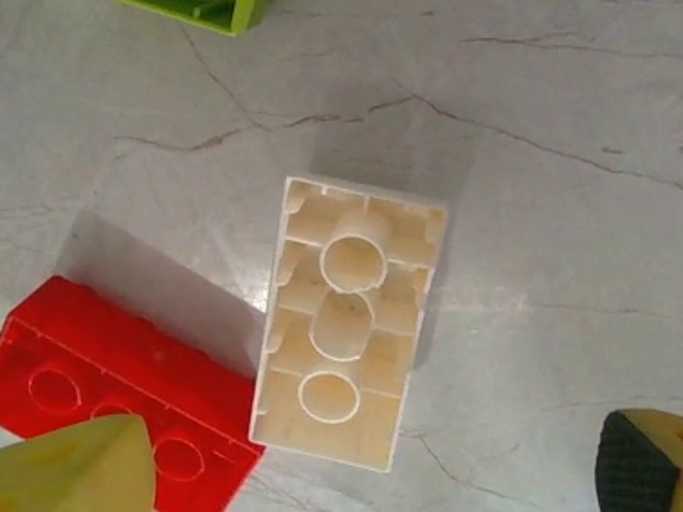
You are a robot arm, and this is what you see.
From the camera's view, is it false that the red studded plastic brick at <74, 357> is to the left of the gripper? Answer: no
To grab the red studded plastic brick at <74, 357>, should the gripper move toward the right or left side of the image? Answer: left
